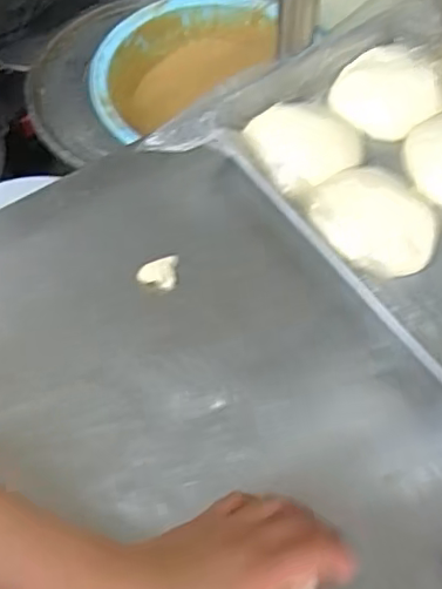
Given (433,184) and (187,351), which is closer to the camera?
(187,351)

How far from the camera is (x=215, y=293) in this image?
0.574m

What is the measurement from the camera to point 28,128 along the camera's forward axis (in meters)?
1.547

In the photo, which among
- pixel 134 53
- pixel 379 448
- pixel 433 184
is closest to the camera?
pixel 379 448

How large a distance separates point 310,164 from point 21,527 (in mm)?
377

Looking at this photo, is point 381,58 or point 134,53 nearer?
point 381,58

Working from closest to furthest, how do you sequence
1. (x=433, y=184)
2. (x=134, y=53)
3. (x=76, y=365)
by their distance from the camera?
(x=76, y=365)
(x=433, y=184)
(x=134, y=53)

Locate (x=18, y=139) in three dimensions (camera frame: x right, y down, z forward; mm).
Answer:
(-477, -366, 1580)

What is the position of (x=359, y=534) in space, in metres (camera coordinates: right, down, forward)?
(0.093, 0.161, 0.467)

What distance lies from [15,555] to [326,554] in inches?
7.23

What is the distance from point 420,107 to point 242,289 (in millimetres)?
259

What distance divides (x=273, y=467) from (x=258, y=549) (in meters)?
0.092

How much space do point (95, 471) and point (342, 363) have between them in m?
0.200

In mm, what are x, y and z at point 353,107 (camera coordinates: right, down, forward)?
(131, -185, 655)

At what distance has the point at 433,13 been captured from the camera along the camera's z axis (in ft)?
2.036

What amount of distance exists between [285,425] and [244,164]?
21.3cm

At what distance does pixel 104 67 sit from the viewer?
105.7 cm

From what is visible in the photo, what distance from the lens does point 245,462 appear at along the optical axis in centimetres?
49.9

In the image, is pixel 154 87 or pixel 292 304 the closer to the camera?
pixel 292 304

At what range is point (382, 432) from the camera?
494mm

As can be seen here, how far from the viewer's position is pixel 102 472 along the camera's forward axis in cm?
49.8

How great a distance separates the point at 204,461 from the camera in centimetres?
50.1

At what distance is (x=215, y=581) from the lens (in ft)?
1.281
